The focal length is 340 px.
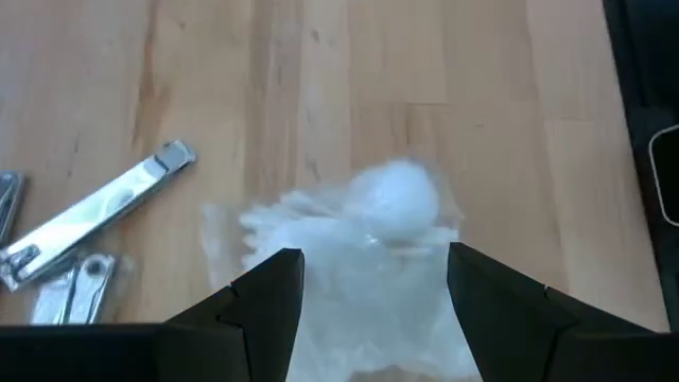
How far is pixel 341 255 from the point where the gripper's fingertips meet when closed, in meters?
0.028

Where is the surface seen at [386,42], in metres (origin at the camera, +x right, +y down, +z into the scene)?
(0.022, -0.077, 0.173)

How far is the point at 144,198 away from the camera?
14.2 cm

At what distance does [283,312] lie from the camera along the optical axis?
0.081 metres

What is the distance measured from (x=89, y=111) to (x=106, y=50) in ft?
0.102

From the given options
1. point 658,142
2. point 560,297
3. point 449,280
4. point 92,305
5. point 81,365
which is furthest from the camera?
point 658,142

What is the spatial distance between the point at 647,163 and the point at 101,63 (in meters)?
0.257

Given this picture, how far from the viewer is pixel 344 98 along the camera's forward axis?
6.43 inches

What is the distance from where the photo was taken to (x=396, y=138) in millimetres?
160

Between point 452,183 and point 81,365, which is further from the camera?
point 452,183

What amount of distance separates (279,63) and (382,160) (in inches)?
2.71

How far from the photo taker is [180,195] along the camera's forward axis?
5.79 inches

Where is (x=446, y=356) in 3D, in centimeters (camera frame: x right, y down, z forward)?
(4.0, 6.2, 13.2)

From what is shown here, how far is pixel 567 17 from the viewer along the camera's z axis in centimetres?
18.5

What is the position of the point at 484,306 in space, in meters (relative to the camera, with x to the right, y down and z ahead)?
(0.034, 0.027, 0.082)

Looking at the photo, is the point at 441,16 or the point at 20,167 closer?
the point at 20,167

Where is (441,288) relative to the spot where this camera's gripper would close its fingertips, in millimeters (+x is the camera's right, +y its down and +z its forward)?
(29, 17, 25)

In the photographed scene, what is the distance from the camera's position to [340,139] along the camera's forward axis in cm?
15.8

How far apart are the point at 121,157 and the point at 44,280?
2.18 inches

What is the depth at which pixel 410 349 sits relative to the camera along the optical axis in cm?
13.2

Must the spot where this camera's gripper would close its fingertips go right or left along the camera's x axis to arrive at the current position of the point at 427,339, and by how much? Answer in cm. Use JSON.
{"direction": "right", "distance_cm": 2.3}

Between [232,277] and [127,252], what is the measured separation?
0.045 meters

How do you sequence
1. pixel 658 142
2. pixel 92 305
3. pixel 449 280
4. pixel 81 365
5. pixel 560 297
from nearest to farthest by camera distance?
1. pixel 81 365
2. pixel 560 297
3. pixel 449 280
4. pixel 92 305
5. pixel 658 142

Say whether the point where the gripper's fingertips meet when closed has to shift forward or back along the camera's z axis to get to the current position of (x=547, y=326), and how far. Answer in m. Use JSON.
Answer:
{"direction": "back", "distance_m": 0.049}

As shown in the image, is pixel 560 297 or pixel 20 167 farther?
pixel 20 167

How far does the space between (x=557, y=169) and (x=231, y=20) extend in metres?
0.172

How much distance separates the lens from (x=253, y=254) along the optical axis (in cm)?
14.2
